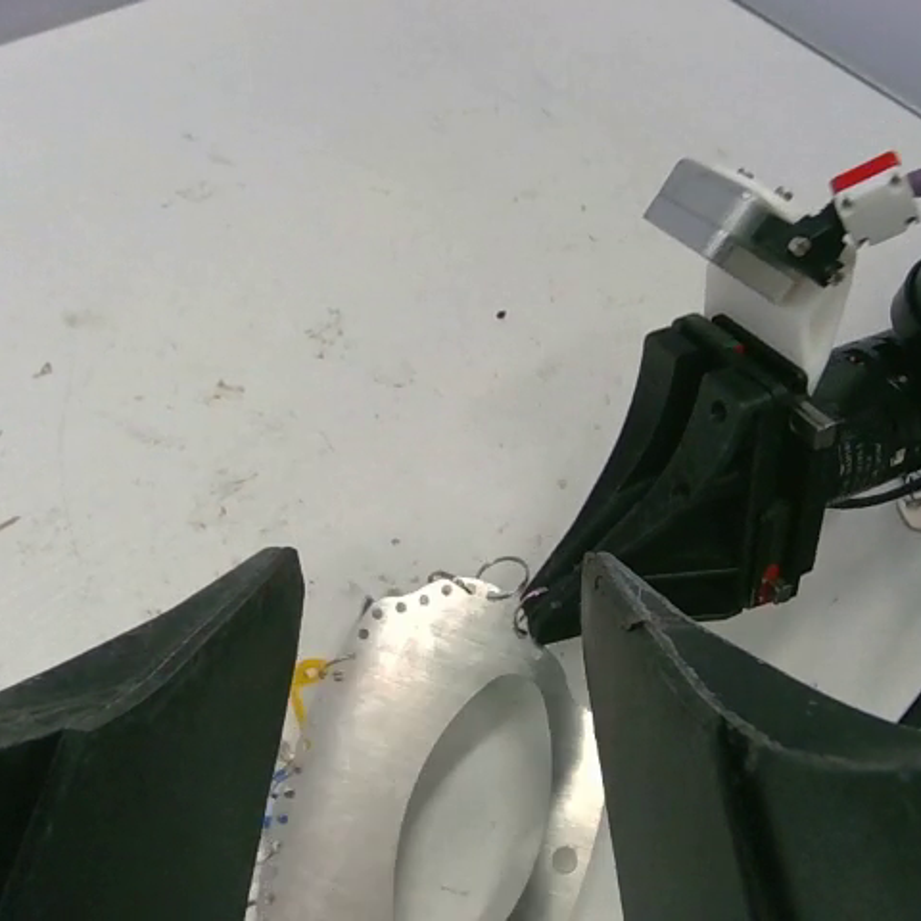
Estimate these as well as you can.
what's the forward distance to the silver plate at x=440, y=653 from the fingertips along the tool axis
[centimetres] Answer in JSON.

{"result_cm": 7.8}

